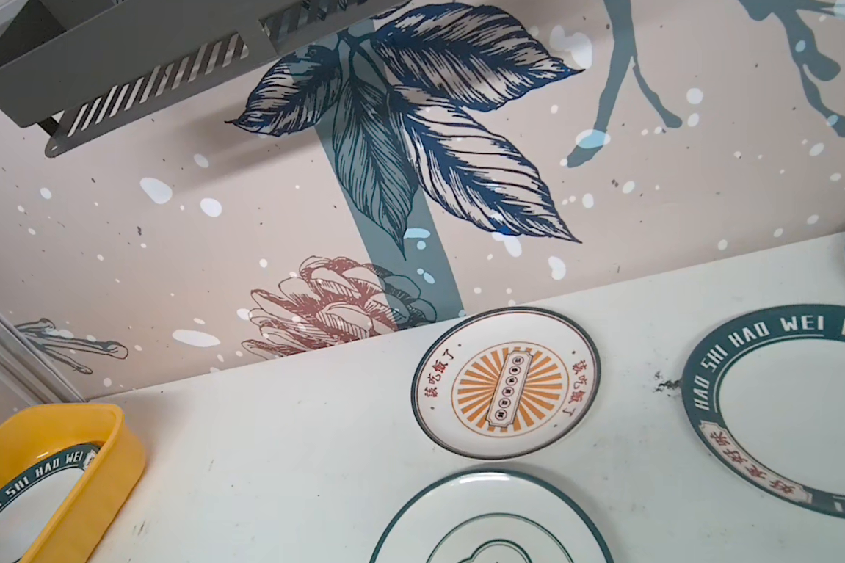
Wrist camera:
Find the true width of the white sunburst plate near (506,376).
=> 18 cm
